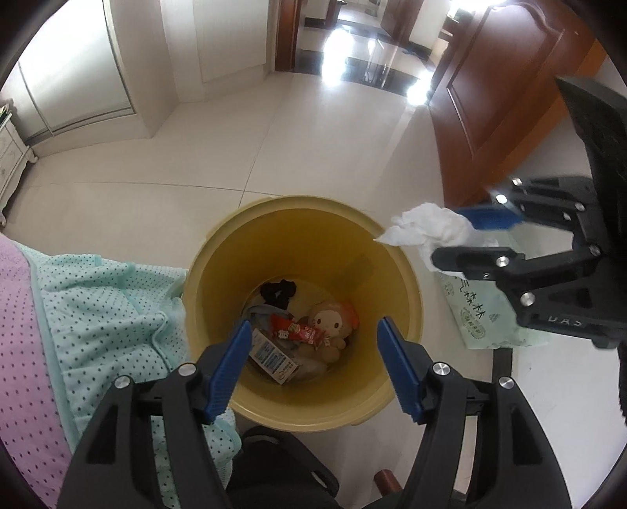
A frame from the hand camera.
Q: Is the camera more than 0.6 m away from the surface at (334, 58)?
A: yes
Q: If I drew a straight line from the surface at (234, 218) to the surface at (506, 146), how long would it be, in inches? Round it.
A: 26 in
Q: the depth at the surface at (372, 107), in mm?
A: 856 mm
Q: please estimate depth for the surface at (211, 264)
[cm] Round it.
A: 28 cm
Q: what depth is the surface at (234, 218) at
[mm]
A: 284 mm
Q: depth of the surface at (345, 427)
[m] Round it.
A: 0.44 m
